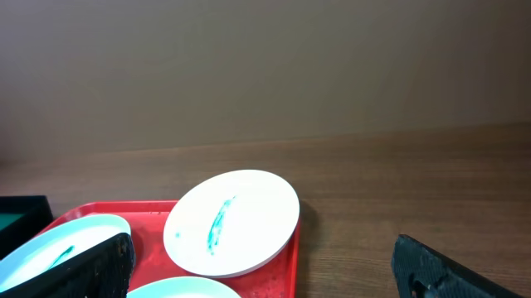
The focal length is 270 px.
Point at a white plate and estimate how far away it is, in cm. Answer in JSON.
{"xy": [246, 199], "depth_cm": 40.5}
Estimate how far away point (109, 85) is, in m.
0.650
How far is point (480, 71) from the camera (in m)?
0.508
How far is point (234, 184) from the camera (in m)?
0.426
